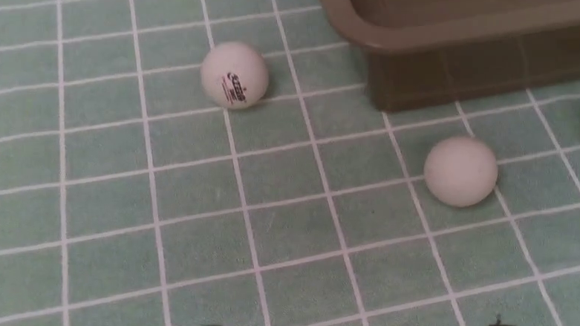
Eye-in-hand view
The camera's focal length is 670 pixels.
- What's the range from the camera to pixel x=290, y=103? Reply in plain English.
- Depth: 42.4 centimetres.
- What's the range from the camera to pixel x=287, y=147? Reply in plain English.
- Depth: 40.3 centimetres.
- What's the range from the camera to pixel x=569, y=85? Reply in plain English.
- Depth: 42.6 centimetres.
- What's the range from the camera to pixel x=134, y=166? Reply in plain English.
- Depth: 39.7 centimetres.
- What's the range from the camera to pixel x=452, y=85? Reply in plain English.
- Depth: 39.5 centimetres.
- What's the range from the camera to pixel x=200, y=165? Reply in plain English.
- Depth: 39.6 centimetres.
- How far away from the viewer does pixel x=287, y=193 sit? Reply in plain English.
- 38.2 centimetres from the camera.
- Can you estimate how far pixel x=134, y=166 is from pixel x=452, y=85? Reply in plain English.
- ~19.2 centimetres
